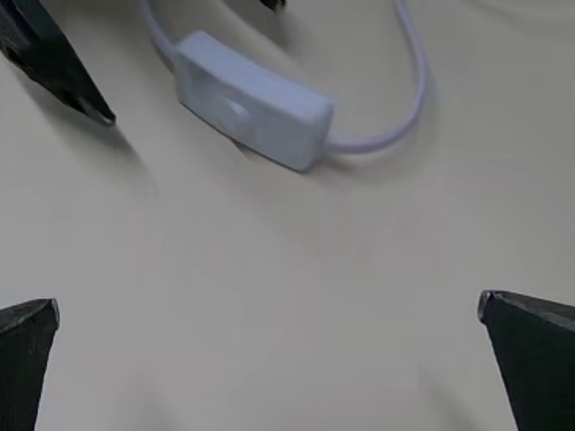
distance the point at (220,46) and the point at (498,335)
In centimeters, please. 14.4
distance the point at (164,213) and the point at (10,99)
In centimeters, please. 7.8
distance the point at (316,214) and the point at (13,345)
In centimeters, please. 13.9
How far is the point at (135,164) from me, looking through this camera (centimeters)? 21.3
